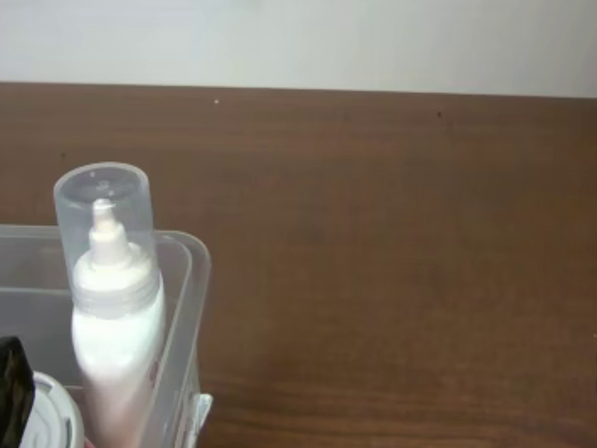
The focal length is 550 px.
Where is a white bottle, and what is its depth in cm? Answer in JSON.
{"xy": [120, 319], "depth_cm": 18.5}
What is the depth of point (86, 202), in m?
0.176
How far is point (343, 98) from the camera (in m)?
0.606
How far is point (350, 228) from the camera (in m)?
0.404
